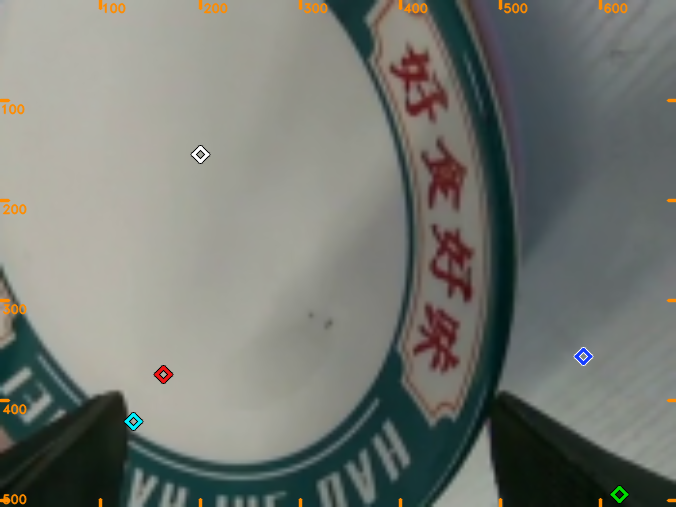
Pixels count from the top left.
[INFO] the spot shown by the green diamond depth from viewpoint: 91 millimeters
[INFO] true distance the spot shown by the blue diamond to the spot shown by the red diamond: 122 millimeters
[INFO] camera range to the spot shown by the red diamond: 227 millimeters
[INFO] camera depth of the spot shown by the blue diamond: 201 millimeters
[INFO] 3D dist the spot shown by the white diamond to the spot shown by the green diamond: 146 millimeters
